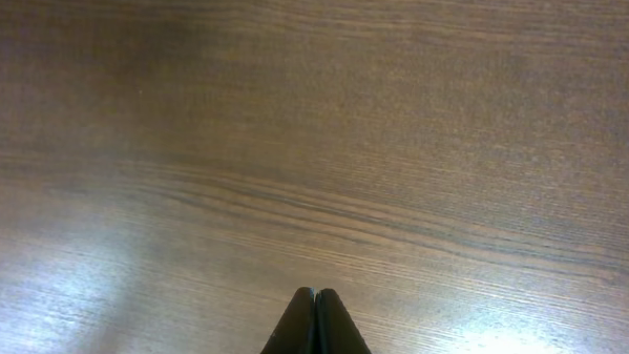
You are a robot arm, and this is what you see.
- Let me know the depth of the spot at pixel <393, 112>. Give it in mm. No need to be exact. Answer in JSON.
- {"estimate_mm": 286}
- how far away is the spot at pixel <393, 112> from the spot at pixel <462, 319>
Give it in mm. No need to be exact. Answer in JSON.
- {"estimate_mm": 183}
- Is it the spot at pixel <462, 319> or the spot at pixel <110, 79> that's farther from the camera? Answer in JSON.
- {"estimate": "spot at pixel <110, 79>"}
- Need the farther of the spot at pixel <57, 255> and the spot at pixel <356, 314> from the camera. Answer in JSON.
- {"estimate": "spot at pixel <57, 255>"}
